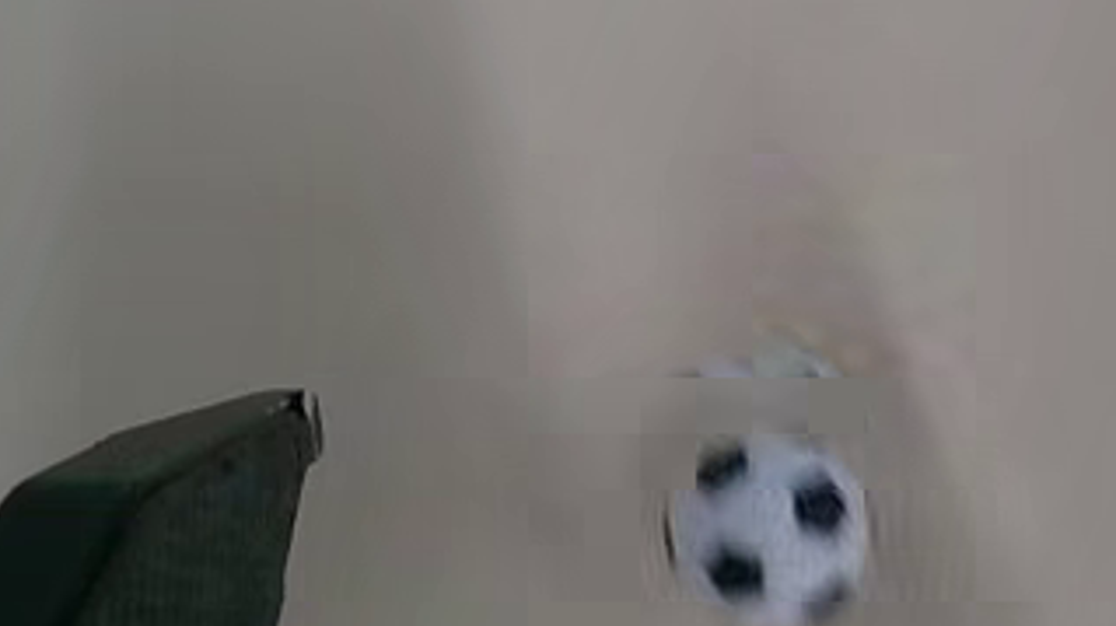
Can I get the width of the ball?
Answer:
Approx. 2.5 cm
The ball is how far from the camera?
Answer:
Approx. 16.9 cm
